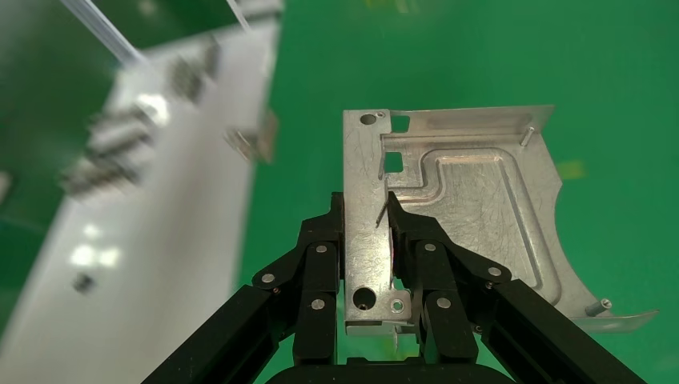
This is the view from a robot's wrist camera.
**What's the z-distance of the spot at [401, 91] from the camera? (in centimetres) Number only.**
40.1

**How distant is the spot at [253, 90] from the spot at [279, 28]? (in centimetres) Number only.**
14.9

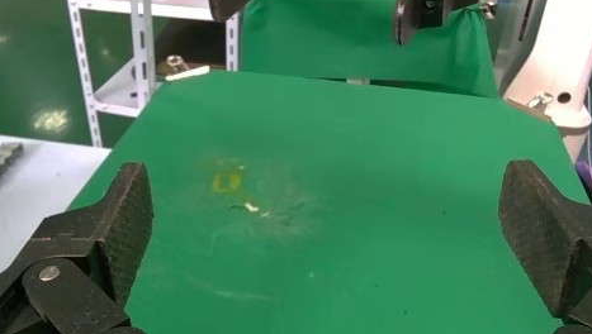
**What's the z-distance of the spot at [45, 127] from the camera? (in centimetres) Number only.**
213.3

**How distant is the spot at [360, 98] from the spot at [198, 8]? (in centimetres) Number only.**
75.7

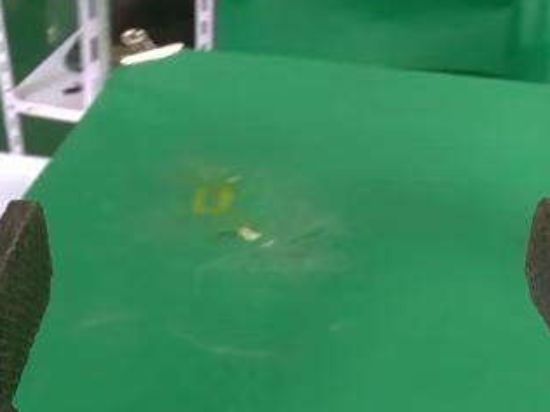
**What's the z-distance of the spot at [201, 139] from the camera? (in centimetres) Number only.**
71.8

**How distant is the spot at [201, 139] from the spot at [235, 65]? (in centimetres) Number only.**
16.6

